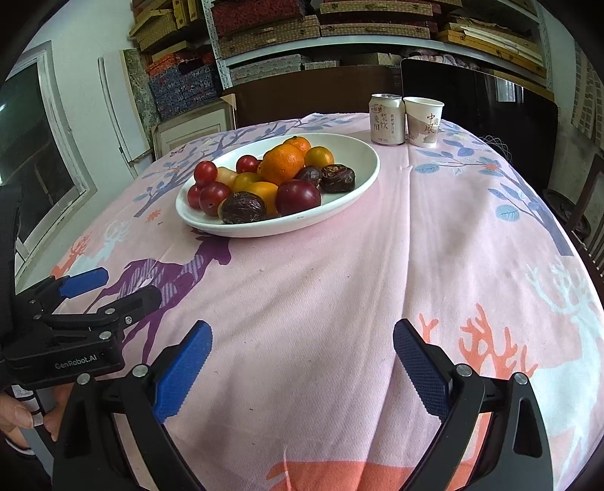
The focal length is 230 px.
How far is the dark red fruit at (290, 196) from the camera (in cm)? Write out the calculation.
Real size ≈ 3.8 cm
Edge pixels: (275, 201), (317, 189)
Size in the image = √((317 - 275)² + (201 - 189)²) = 44 px
Distance = focal length × real size / size in the image = 230 × 3.8 / 44 = 19.9 cm
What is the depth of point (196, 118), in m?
1.067
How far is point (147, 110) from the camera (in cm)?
108.3
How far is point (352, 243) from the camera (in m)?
0.203
